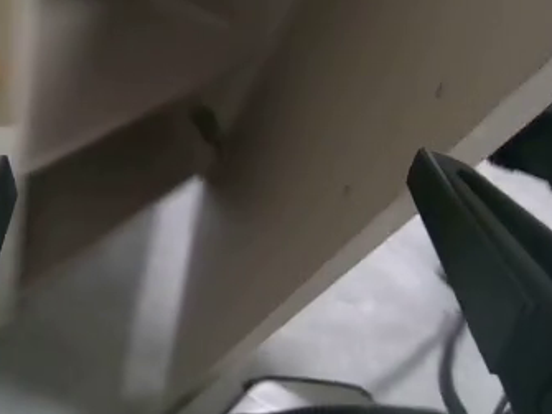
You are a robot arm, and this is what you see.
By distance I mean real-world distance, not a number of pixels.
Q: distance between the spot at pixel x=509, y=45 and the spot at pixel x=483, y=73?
1.7 cm
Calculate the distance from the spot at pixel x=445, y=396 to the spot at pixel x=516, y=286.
104.3 cm
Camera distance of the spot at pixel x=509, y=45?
26.3 cm
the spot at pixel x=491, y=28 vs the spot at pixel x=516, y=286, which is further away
The spot at pixel x=491, y=28
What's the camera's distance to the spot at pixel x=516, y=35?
26.1 cm
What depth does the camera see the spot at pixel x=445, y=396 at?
105.4 cm
